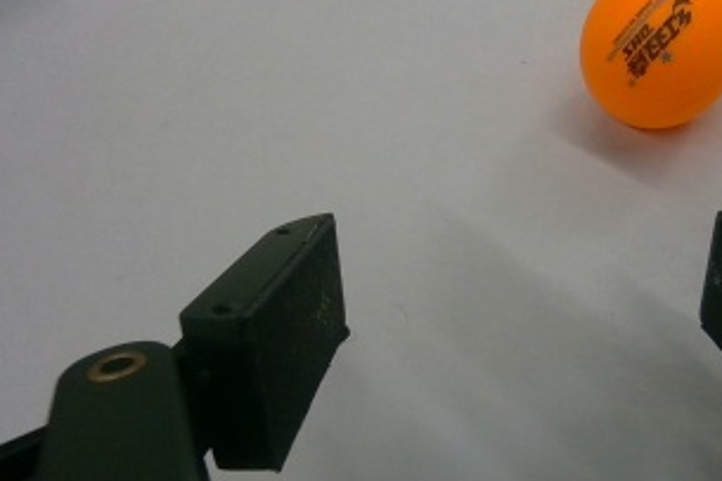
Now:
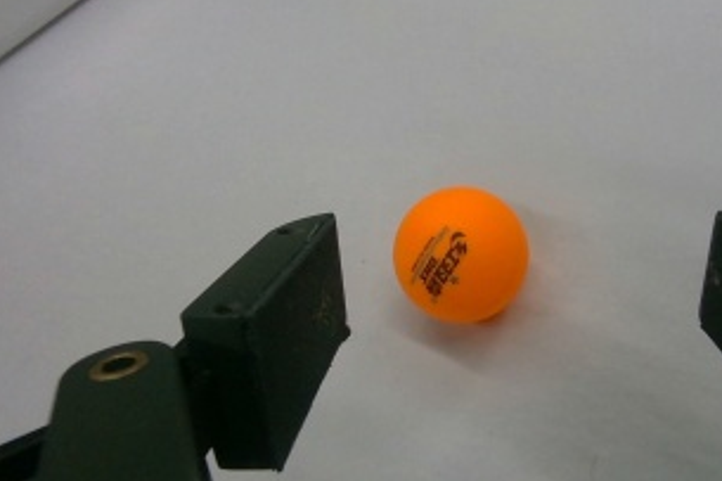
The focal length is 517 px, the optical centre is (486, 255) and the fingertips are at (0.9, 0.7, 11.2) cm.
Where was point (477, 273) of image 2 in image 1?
[689, 57]
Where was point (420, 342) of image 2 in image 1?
[585, 150]
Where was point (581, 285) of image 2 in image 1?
out of view
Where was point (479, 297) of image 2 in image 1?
[686, 86]
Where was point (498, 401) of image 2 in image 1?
[670, 220]
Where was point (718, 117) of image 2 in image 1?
out of view
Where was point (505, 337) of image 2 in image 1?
[686, 155]
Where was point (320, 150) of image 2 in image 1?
out of view
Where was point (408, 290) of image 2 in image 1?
[593, 78]
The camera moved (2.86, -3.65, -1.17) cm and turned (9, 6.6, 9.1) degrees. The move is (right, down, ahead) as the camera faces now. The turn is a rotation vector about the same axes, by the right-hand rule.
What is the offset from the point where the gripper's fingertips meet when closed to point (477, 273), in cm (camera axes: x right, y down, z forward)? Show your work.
In image 1: (689, 57)
Lens distortion: small
Corrected for the turn = (689, 57) rotated by (-9, -6.6, -9.1) degrees = (591, 128)
Shift in y = 128 - 273 = -145 px
Pixels from centre = 128 - 255 = -127 px
Depth = (focal length * move down - pixels from centre * move ahead) / shift = (517 * (-3.65) - (-127) * (-1.17)) / (-145) = (-1887.05 - 148.59) / (-145) = -2035.64 / (-145) = 14.0 cm
Right of the camera = (x - centre x) * depth / focal length = (477 - 486) * 14.0 / 517 = -0.2 cm
Down from the camera = (y - centre y) * depth / focal length = (273 - 255) * 14.0 / 517 = 0.5 cm
From the fingertips = (right, down, depth) - fingertips = (-0.2, 0.5, 14.0) - (0.9, 0.7, 11.2) = (-1.1, -0.2, 2.8) cm
Between the fingers? no
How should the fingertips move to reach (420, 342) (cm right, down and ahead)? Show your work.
In image 1: (585, 150)
Lens distortion: small
Corrected for the turn = (585, 150) rotated by (-9, -6.6, -9.1) degrees = (512, 224)
Shift in y = 224 - 342 = -118 px
Pixels from centre = 224 - 255 = -31 px
Depth = (focal length * move down - pixels from centre * move ahead) / shift = (517 * (-3.65) - (-31) * (-1.17)) / (-118) = (-1887.05 - 36.27) / (-118) = -1923.32 / (-118) = 16.3 cm
Right of the camera = (x - centre x) * depth / focal length = (420 - 486) * 16.3 / 517 = -2.1 cm
Down from the camera = (y - centre y) * depth / focal length = (342 - 255) * 16.3 / 517 = 2.7 cm
From the fingertips = (right, down, depth) - fingertips = (-2.1, 2.7, 16.3) - (0.9, 0.7, 11.2) = (-3.0, 2.0, 5.1) cm
Between the fingers? no
